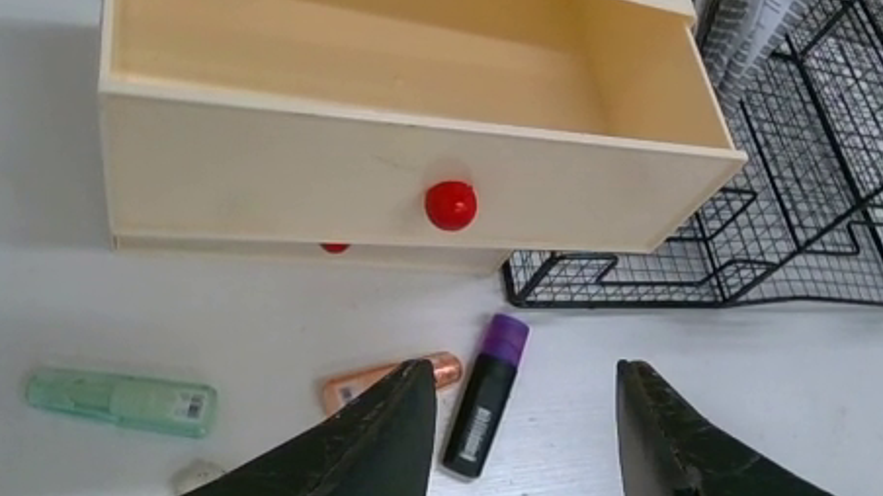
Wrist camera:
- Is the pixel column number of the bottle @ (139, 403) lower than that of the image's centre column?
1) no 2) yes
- 2)
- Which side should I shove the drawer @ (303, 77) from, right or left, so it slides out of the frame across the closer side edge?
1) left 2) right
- 2)
